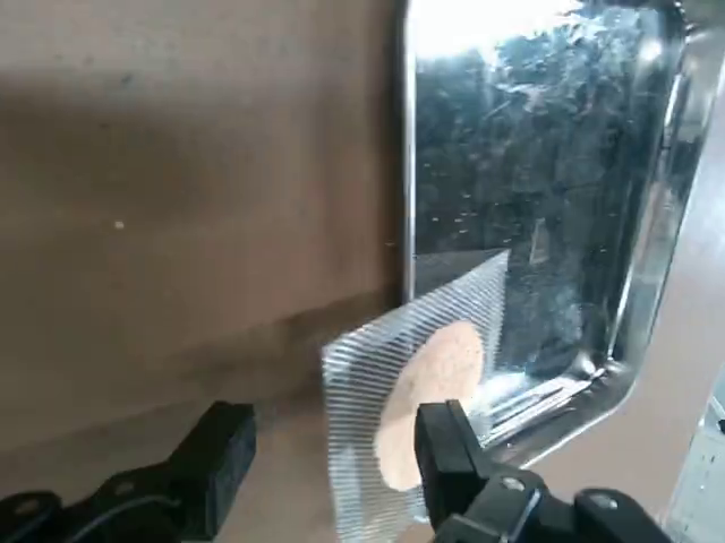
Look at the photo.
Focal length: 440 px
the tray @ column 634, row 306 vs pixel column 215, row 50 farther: tray @ column 634, row 306
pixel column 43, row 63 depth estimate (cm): 10.9
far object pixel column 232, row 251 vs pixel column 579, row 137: pixel column 579, row 137
